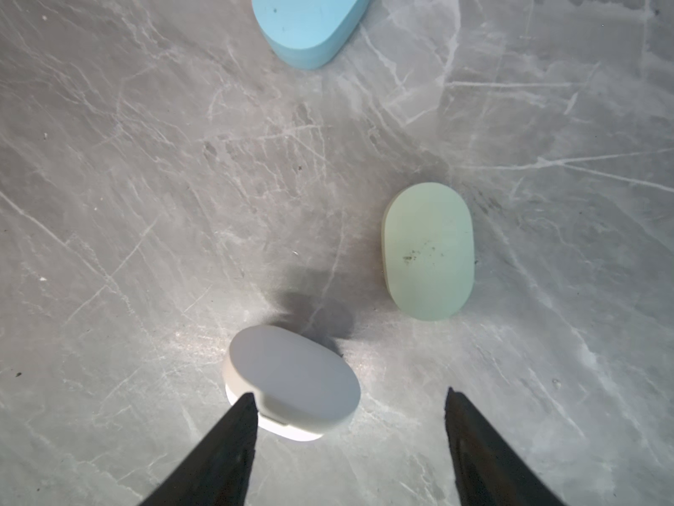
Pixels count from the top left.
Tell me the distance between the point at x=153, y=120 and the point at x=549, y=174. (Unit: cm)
around 21 centimeters

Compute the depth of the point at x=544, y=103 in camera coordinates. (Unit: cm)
around 14 centimeters

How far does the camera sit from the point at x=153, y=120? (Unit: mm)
around 148 millimeters

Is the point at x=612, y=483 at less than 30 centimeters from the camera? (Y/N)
Y

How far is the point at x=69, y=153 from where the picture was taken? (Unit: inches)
around 6 inches

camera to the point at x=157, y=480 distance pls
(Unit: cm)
around 17 centimeters

